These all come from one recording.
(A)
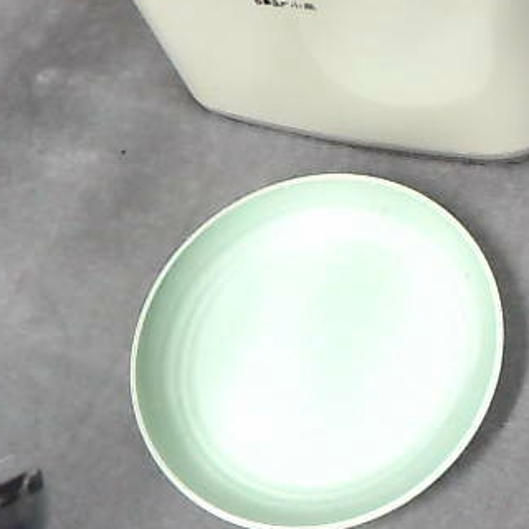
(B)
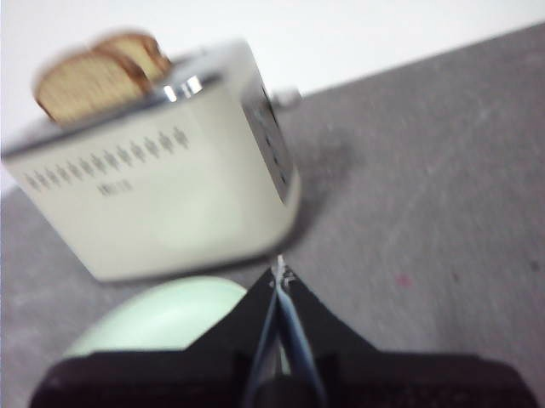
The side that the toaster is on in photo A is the right.
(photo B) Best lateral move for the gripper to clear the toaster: right.
